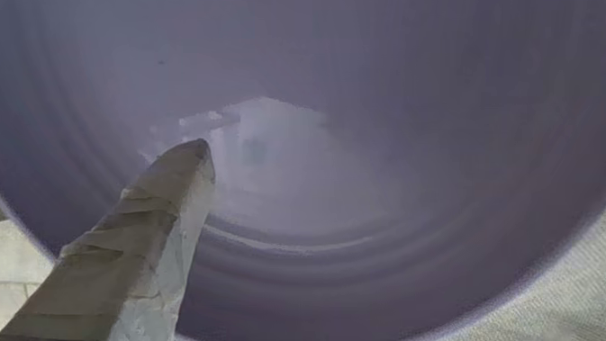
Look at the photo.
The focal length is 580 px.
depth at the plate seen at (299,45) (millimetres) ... 166
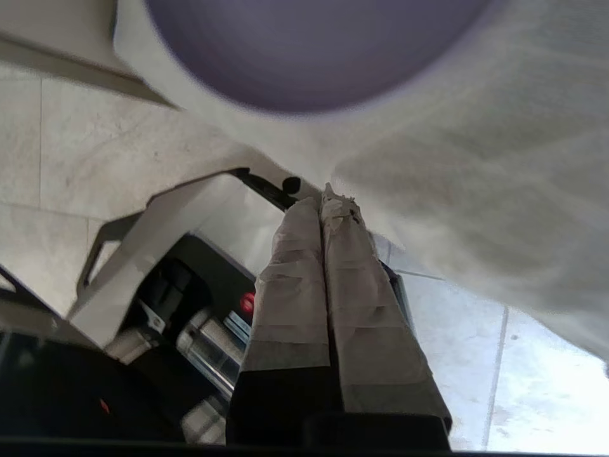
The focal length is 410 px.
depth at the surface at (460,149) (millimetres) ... 183
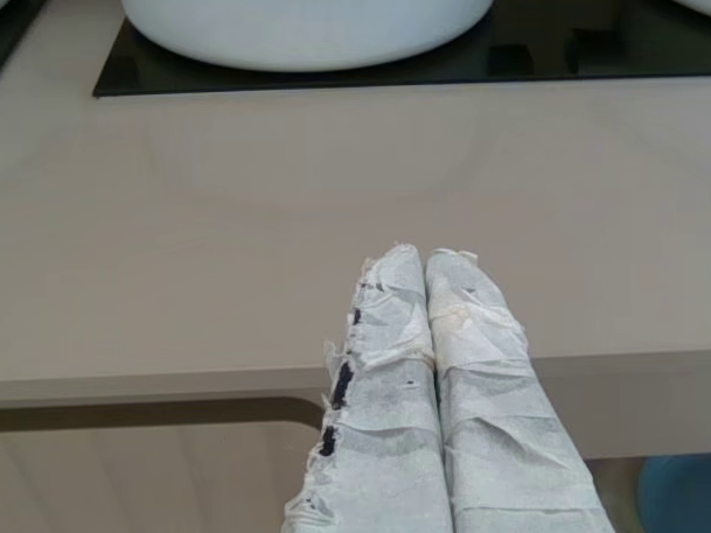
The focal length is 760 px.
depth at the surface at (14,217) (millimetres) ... 450
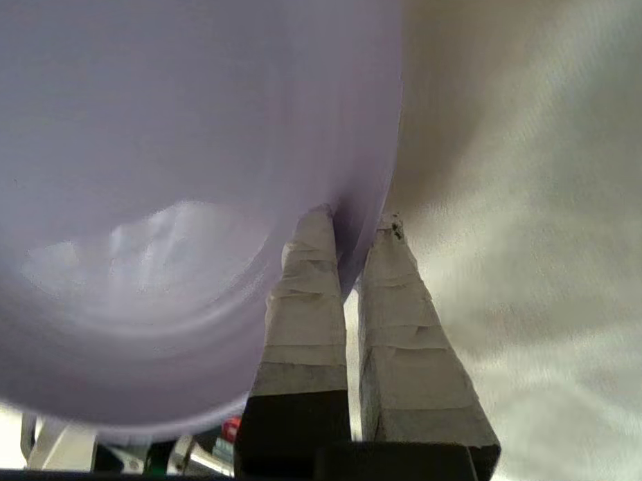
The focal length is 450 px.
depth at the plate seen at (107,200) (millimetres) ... 187
